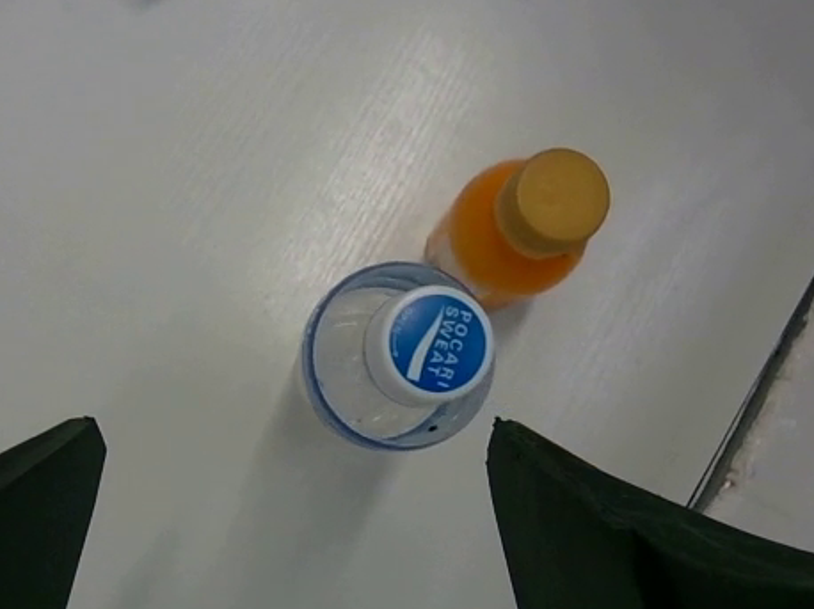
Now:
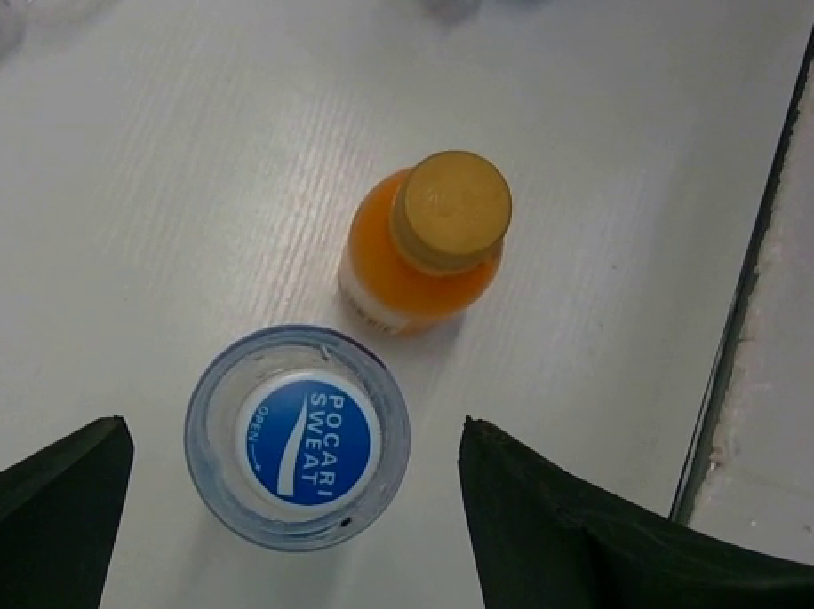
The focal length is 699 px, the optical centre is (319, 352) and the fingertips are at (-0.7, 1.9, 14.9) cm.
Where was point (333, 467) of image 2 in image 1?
[453, 366]
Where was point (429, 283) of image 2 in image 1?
[517, 262]
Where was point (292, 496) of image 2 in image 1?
[418, 379]
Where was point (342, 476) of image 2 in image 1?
[458, 374]
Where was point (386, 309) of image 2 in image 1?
[471, 278]
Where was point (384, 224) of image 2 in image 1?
[491, 201]
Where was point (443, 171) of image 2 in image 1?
[557, 165]
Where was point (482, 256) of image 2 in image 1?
[569, 247]
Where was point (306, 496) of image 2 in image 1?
[427, 383]
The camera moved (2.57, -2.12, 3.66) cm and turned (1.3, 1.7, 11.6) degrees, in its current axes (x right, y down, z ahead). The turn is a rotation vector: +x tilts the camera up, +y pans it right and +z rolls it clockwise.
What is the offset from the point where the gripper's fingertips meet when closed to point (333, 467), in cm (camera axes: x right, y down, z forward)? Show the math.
In image 1: (453, 366)
Lens distortion: small
Corrected for the turn = (453, 366) rotated by (-1.3, -1.7, -11.6) degrees = (433, 357)
Shift in y = 357 - 467 = -110 px
Pixels from centre = 357 - 352 = 5 px
Depth = (focal length · move down - pixels from centre · move ahead) / shift = (699 · (-2.12) - 5 · 3.66) / (-110) = (-1481.88 - 18.3) / (-110) = -1500.18 / (-110) = 13.6 cm
Right of the camera = (x - centre x) · depth / focal length = (333 - 319) · 13.6 / 699 = 0.3 cm
Down from the camera = (y - centre y) · depth / focal length = (467 - 352) · 13.6 / 699 = 2.2 cm
Offset = (right, down, depth) - fingertips = (0.3, 2.2, 13.6) - (-0.7, 1.9, 14.9) = (1.0, 0.3, -1.3) cm
Would the fingertips close on that exact spot? yes
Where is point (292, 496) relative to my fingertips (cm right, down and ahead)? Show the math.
In image 1: (418, 379)
Lens distortion: small
Corrected for the turn = (418, 379) rotated by (-1.3, -1.7, -11.6) degrees = (402, 376)
Shift in y = 376 - 496 = -120 px
Pixels from centre = 376 - 352 = 24 px
Depth = (focal length · move down - pixels from centre · move ahead) / shift = (699 · (-2.12) - 24 · 3.66) / (-120) = (-1481.88 - 87.84) / (-120) = -1569.72 / (-120) = 13.1 cm
Right of the camera = (x - centre x) · depth / focal length = (292 - 319) · 13.1 / 699 = -0.5 cm
Down from the camera = (y - centre y) · depth / focal length = (496 - 352) · 13.1 / 699 = 2.7 cm
Offset = (right, down, depth) - fingertips = (-0.5, 2.7, 13.1) - (-0.7, 1.9, 14.9) = (0.2, 0.8, -1.8) cm
Would the fingertips close on that exact spot? yes
